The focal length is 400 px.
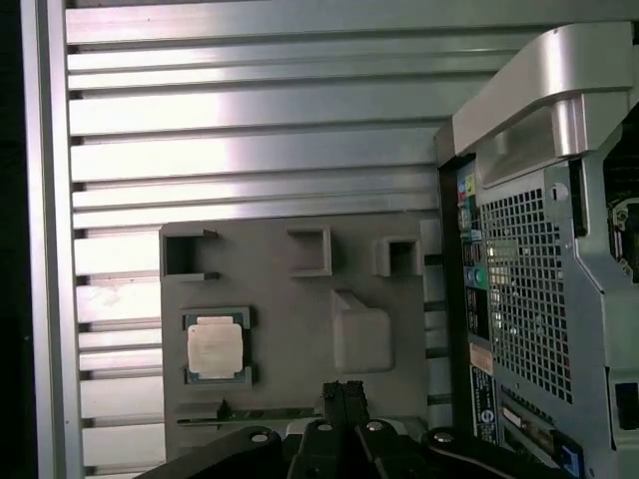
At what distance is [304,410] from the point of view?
32.0cm

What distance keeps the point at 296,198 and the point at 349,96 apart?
10.0 centimetres

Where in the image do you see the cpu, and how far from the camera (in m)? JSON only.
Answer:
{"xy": [216, 345], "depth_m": 0.311}

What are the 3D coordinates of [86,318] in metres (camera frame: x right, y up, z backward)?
(-0.195, -0.064, -0.331)

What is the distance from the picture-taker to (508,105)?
0.208m

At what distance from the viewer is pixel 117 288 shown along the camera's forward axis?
13.10 inches

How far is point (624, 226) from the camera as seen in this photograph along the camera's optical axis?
321mm

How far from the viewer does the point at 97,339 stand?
33.1cm

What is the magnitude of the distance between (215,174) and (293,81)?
105 millimetres

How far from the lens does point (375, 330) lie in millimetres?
191

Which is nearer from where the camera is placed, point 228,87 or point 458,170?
point 458,170

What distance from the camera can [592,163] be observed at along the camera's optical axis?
18.6cm

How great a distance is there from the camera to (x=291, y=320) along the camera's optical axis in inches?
12.93

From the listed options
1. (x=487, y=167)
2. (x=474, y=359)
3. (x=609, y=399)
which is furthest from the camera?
(x=474, y=359)

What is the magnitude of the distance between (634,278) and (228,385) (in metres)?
0.340

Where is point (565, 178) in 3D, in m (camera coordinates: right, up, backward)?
(0.119, 0.031, -0.188)

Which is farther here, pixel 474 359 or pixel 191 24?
pixel 191 24

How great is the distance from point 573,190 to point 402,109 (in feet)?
0.613
